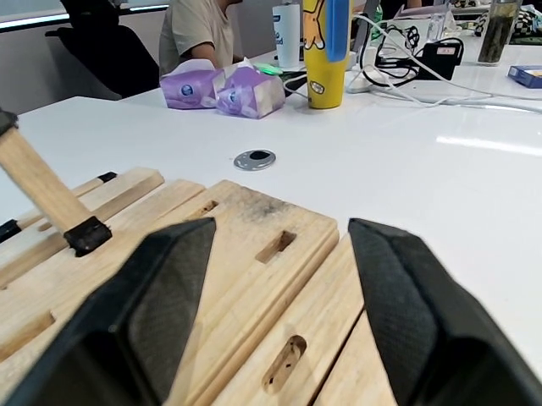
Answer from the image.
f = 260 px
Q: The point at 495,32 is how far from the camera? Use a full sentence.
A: The estimated depth of the point at 495,32 from the camera is 619 mm.
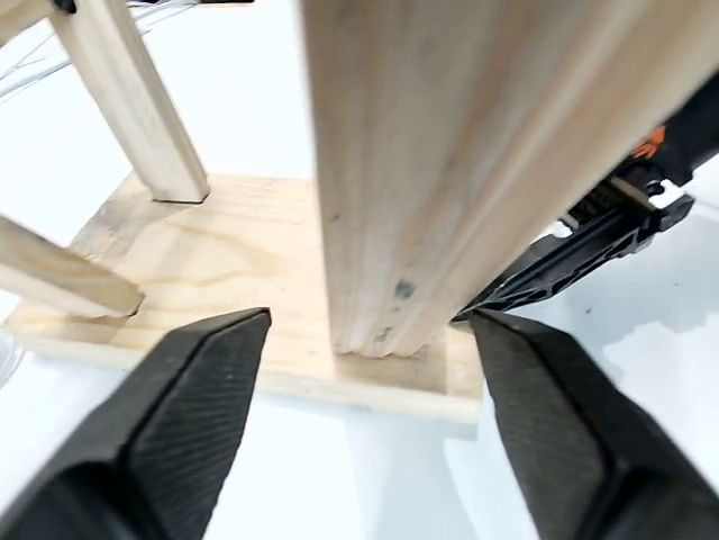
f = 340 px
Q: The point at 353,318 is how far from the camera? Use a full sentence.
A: The estimated depth of the point at 353,318 from the camera is 119 mm.
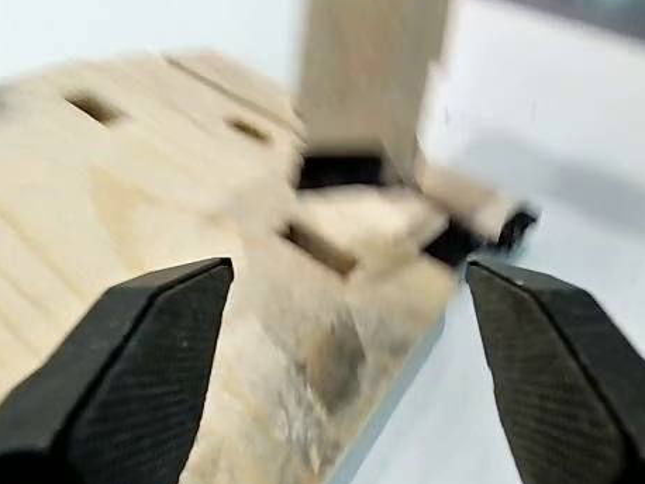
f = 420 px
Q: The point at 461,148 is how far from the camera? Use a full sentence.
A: The estimated depth of the point at 461,148 from the camera is 261 mm.
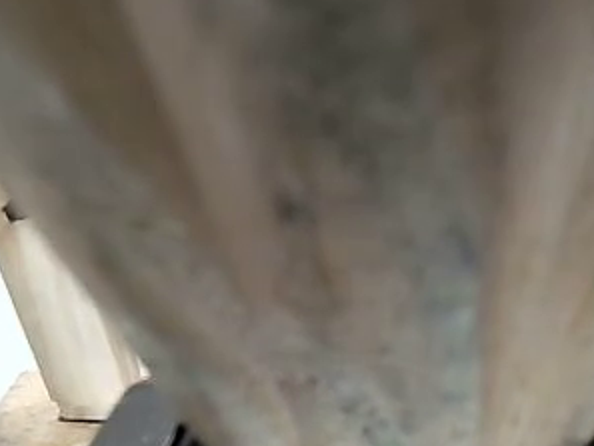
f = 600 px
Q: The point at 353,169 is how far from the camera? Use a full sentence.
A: The estimated depth of the point at 353,169 from the camera is 38 mm.
